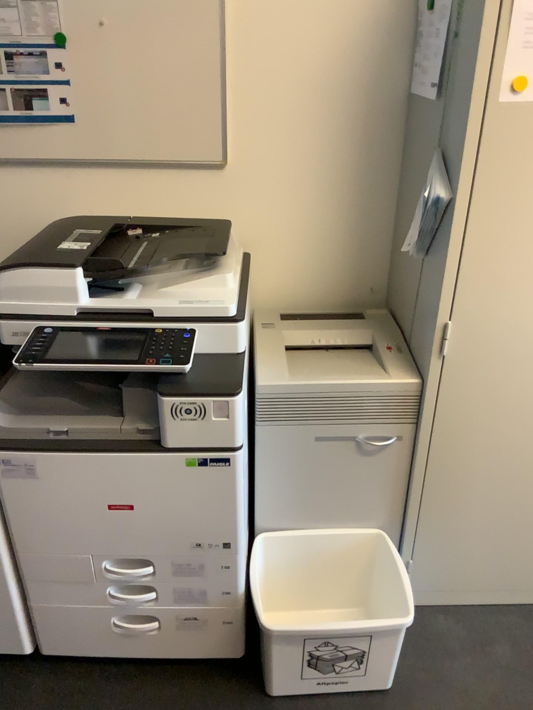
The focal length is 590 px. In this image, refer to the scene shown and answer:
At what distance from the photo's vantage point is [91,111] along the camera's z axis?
164 centimetres

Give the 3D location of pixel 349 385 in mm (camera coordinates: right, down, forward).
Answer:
(219, 99, 1528)

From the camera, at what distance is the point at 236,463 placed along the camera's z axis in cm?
137

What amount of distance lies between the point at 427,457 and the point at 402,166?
844mm

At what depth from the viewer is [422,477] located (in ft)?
5.44

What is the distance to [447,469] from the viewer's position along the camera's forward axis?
5.39ft

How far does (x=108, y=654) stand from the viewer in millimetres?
1667

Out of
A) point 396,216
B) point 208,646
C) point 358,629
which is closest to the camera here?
point 358,629

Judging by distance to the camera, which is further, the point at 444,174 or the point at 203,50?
the point at 203,50

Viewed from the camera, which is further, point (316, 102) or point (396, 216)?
point (396, 216)

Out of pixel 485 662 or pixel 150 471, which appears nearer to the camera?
pixel 150 471

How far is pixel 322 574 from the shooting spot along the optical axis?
1.80 meters

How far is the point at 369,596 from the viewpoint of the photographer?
1830 mm

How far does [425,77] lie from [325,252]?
56 centimetres

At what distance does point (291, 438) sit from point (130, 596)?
599 mm

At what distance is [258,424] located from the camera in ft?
5.15

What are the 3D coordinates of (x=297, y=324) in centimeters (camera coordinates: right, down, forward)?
(10, -7, 178)

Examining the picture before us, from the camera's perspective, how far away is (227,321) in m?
1.40

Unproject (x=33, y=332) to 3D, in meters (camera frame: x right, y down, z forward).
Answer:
(-0.54, -0.03, 1.37)

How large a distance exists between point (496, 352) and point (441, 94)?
62 centimetres

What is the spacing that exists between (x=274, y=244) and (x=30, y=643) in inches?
53.7

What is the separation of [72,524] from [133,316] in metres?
0.54

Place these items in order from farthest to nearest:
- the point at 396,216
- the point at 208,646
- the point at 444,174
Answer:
the point at 396,216 > the point at 208,646 > the point at 444,174
